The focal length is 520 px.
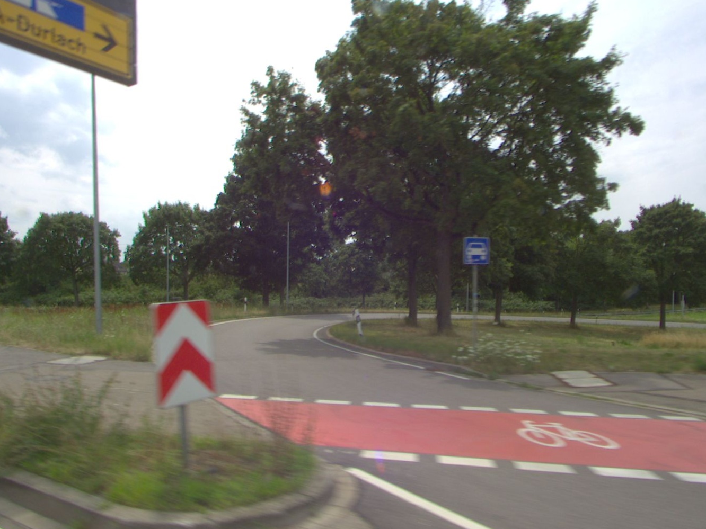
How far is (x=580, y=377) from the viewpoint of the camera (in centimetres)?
1069

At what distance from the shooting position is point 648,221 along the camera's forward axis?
182 ft

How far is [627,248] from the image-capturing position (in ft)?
166

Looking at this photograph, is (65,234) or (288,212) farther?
(65,234)

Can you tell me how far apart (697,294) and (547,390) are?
54.4 metres

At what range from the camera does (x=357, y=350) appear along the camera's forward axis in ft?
52.7

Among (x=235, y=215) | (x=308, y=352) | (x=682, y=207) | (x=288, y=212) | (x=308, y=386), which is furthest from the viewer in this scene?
(x=682, y=207)

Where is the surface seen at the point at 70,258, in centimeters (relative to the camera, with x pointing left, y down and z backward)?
(2975, -56, -5438)

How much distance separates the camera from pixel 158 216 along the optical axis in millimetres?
58937

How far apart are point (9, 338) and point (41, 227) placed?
156 feet

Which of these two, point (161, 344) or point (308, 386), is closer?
point (161, 344)

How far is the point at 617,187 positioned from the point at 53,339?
694 inches

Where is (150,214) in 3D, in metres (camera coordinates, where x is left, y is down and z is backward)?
(24.49, -5.74, -63.00)

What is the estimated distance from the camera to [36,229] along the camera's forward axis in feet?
177

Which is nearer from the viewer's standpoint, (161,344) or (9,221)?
(161,344)

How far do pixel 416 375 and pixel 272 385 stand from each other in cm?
349

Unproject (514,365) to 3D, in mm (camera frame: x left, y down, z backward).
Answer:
(-3584, 2169, -11549)

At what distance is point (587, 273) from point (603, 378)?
45709mm

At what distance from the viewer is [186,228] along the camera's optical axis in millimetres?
58908

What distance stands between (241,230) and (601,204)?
29.1 metres

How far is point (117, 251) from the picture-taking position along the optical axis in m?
59.6

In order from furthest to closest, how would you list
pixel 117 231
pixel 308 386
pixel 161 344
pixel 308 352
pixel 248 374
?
1. pixel 117 231
2. pixel 308 352
3. pixel 248 374
4. pixel 308 386
5. pixel 161 344

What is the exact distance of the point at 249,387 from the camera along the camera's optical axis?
338 inches
